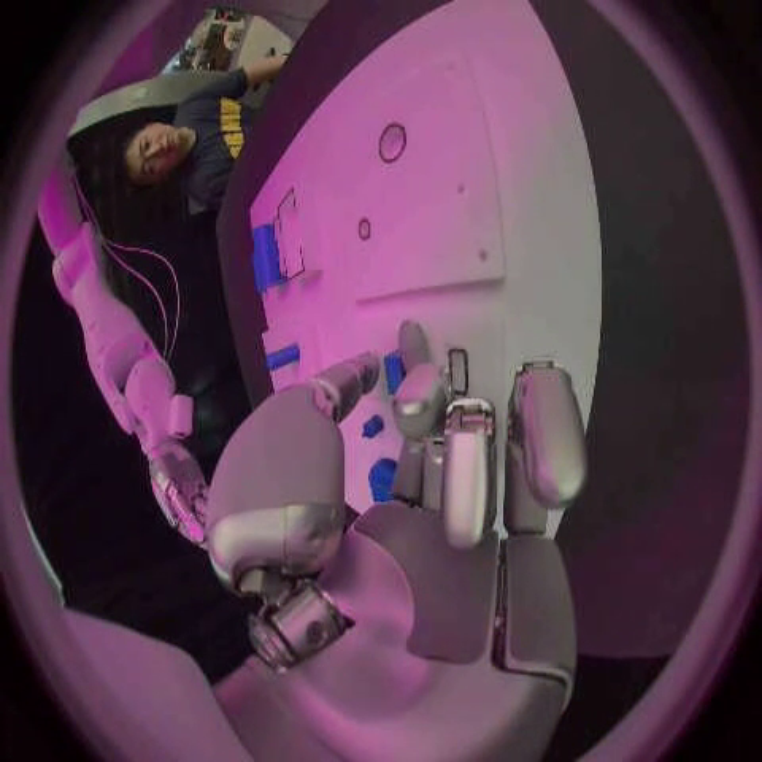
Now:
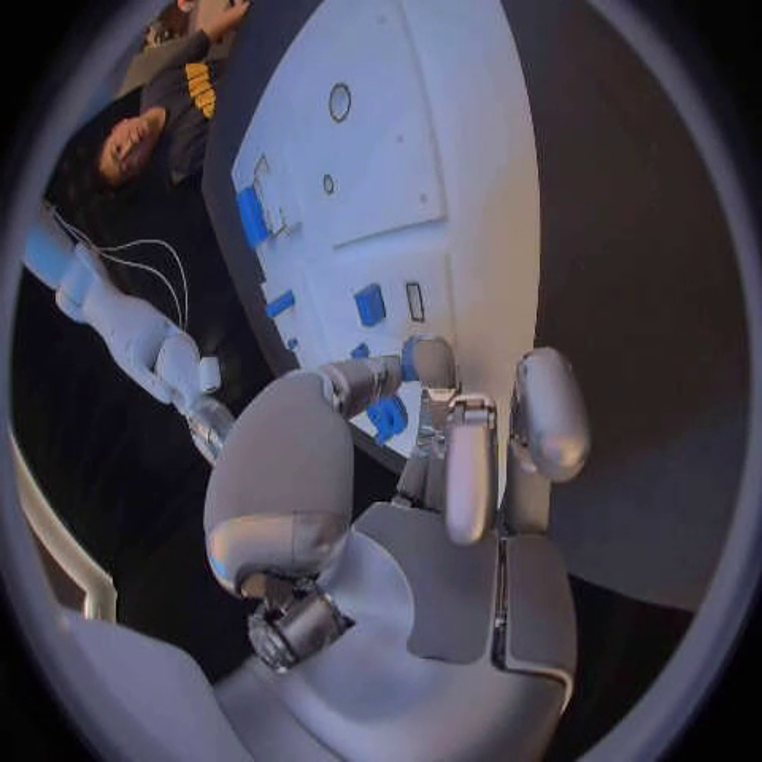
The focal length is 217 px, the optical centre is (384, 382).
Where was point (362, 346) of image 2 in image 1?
[376, 418]
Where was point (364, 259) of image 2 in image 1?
[396, 318]
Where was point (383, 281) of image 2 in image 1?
[417, 345]
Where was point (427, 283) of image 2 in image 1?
[474, 351]
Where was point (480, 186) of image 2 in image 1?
[541, 250]
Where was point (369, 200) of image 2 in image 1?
[414, 251]
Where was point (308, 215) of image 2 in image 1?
[333, 261]
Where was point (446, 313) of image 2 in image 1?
[492, 387]
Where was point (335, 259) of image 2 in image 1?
[358, 315]
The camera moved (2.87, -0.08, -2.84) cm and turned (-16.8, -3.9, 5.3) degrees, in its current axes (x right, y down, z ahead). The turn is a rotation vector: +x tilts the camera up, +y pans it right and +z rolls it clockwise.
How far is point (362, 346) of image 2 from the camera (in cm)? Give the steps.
Match in image 1: (376, 418)
Lens distortion: small
Corrected for the turn = (376, 418) rotated by (16.8, 3.9, -5.3) degrees = (391, 354)
Shift in x = 391 - 362 = 29 px
Pixels from centre = 391 - 384 = 7 px
Depth = (focal length * move right - pixels from centre * move ahead) / shift = (217 * 2.87 - 7 * (-2.84)) / 29 = (622.79 - (-19.88)) / 29 = 642.67 / 29 = 22.2 cm
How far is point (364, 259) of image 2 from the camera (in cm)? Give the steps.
Match in image 1: (396, 318)
Lens distortion: too large to triangulate
Estimated depth ~ 16.2 cm
